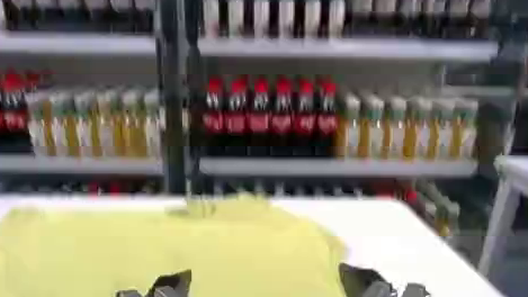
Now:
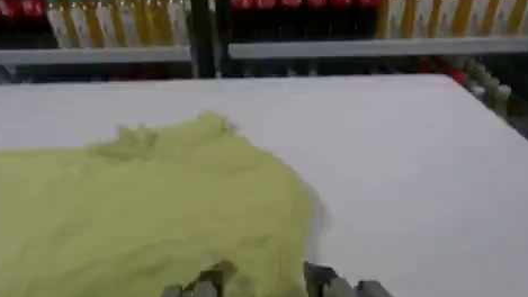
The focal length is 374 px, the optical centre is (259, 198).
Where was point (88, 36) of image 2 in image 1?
[66, 149]
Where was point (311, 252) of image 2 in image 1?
out of view
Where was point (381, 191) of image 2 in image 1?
out of view
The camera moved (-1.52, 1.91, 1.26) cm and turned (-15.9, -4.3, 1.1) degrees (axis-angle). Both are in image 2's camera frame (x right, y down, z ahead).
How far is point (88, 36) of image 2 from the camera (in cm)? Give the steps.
Same point in image 1: (66, 149)
Lens distortion: small
With the camera's turn undone = (66, 149) rotated by (15.9, 4.3, -1.1) degrees = (85, 44)
Parallax in y = 44 - 36 = 8 px, too small to triangulate
Depth ~ 111.3 cm
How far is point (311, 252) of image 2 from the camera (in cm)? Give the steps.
Same point in image 1: out of view, so can't triangulate
Depth ~ 31.5 cm
